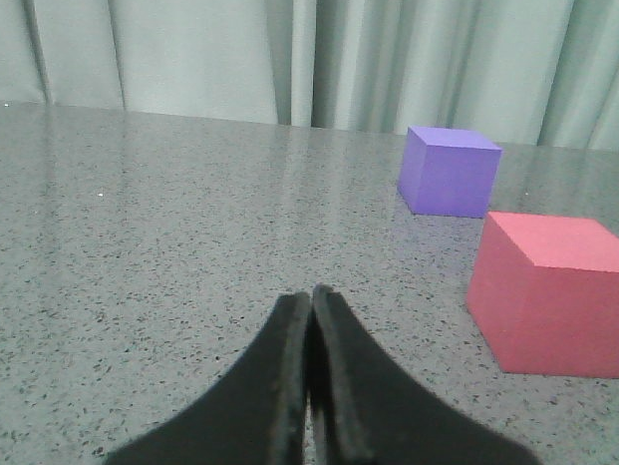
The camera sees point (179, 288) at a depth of 27.6 centimetres.
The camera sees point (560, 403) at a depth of 22.3 centimetres.
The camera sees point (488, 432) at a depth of 6.6 centimetres.
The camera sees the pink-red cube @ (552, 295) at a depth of 22.0 centimetres.
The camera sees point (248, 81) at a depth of 61.2 centimetres.
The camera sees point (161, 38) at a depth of 58.7 centimetres.
